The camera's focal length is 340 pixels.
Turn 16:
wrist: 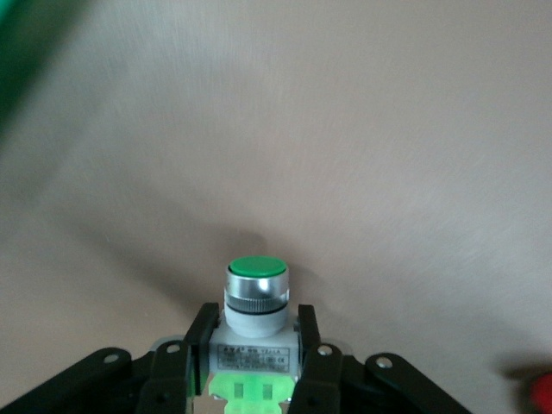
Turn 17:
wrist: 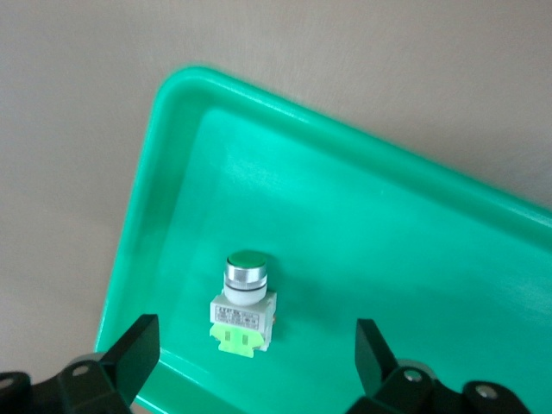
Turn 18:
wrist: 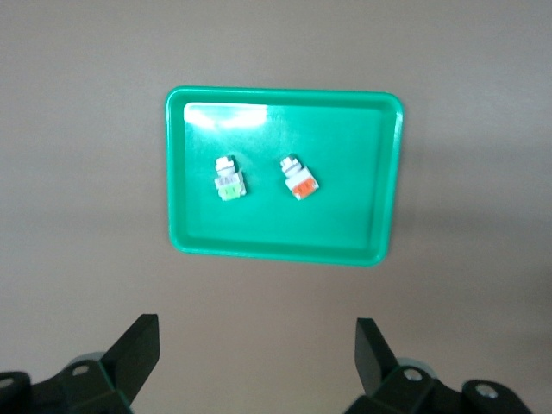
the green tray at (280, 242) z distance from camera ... 53.9 centimeters.
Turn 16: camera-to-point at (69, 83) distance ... 16.6 centimeters.
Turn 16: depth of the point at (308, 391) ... 8.9 centimeters.
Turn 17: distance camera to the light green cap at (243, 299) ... 20.7 centimeters.
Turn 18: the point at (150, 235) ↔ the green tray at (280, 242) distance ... 21.7 centimeters.
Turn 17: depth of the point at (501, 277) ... 19.1 centimeters.
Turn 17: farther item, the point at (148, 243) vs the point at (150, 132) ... The point at (148, 243).
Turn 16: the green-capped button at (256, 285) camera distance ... 13.2 centimeters.
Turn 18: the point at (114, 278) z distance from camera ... 57.7 centimeters.
